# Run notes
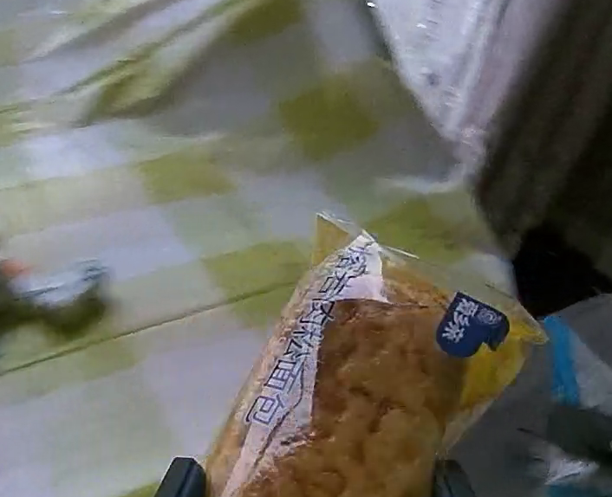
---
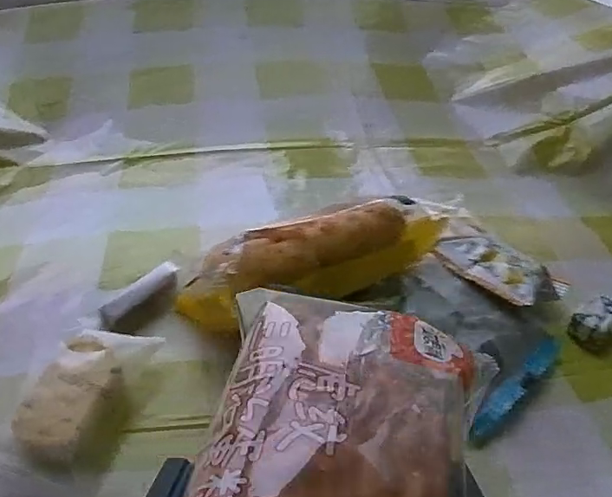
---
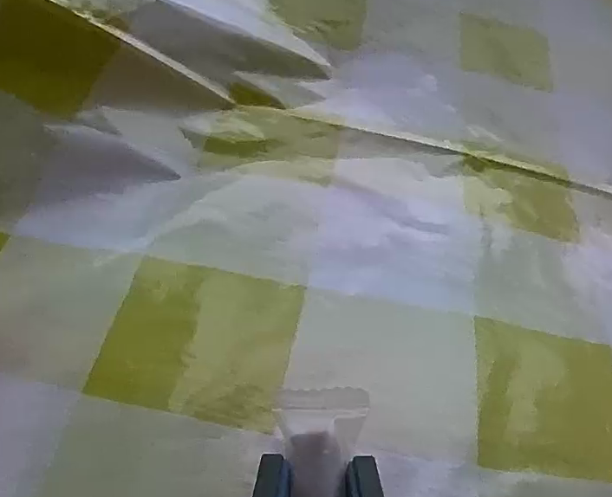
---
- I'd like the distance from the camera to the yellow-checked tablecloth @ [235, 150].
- Estimated at 22.5 cm.
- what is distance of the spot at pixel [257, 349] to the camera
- 15.5 cm.
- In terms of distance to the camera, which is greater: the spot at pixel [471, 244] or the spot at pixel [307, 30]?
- My answer is the spot at pixel [307, 30].
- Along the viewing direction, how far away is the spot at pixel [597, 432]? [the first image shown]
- I'd estimate 15.2 cm.
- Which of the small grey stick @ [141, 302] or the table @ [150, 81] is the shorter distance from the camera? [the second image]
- The closer one is the small grey stick.
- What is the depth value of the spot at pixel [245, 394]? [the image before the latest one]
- Looks like 11.0 cm.
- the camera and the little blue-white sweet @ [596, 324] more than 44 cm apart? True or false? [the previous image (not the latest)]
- false
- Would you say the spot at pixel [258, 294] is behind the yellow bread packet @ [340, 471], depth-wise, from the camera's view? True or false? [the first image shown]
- true
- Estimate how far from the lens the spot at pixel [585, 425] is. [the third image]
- Roughly 14.4 cm.
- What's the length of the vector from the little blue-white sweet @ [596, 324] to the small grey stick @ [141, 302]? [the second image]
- They're about 23.6 cm apart.
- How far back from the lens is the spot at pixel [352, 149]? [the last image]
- Somewhere near 23.5 cm.
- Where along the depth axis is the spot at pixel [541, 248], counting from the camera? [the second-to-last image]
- About 33.6 cm from the camera.
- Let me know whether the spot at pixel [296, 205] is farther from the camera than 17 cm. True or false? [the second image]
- true
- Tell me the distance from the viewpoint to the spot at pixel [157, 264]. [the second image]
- I'd say 29.1 cm.
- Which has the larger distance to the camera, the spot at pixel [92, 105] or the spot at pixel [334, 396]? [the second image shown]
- The spot at pixel [92, 105] sits farther back.
